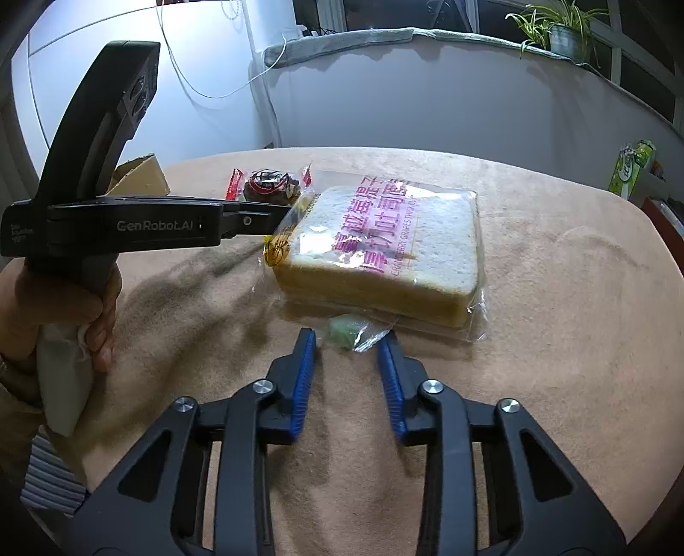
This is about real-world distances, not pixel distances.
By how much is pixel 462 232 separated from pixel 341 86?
66.1cm

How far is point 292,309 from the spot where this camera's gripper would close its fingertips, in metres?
0.04

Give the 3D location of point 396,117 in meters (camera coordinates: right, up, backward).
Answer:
(0.142, 0.403, -0.604)

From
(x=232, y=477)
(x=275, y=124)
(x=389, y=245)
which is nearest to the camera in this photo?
(x=232, y=477)

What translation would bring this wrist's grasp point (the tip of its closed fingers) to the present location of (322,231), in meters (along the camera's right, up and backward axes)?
(-0.012, 0.056, -0.005)

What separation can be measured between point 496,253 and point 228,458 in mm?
180

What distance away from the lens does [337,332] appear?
0.12 meters

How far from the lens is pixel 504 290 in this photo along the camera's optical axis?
0.14 metres

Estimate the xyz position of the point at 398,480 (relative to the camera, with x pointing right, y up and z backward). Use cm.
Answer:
(2.2, -8.3, -7.8)

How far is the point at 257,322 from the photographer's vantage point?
0.14m

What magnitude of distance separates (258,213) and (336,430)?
12.4 cm

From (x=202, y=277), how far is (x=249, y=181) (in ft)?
0.29

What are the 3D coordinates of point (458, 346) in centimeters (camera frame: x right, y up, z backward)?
(5.7, -3.7, -11.7)

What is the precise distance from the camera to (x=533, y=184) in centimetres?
21.4

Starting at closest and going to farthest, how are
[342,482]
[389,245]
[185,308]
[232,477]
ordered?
1. [232,477]
2. [342,482]
3. [389,245]
4. [185,308]

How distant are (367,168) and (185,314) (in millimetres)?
214

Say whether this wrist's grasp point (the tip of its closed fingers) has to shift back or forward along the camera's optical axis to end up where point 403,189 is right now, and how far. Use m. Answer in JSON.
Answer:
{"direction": "forward", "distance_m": 0.023}

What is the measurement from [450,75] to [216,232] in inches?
26.32

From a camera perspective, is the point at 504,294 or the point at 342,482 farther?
the point at 504,294

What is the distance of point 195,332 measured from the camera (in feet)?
0.46

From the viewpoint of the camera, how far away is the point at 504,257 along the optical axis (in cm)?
15.3

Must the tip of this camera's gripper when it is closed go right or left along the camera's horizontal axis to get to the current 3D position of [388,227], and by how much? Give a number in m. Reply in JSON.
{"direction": "right", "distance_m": 0.022}

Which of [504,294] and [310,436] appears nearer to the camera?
[310,436]

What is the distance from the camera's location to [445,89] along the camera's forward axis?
50.5 cm

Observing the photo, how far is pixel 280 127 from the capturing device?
0.73 metres

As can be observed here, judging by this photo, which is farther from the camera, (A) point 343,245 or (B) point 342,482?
(A) point 343,245

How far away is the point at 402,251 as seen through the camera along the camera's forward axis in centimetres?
12.3
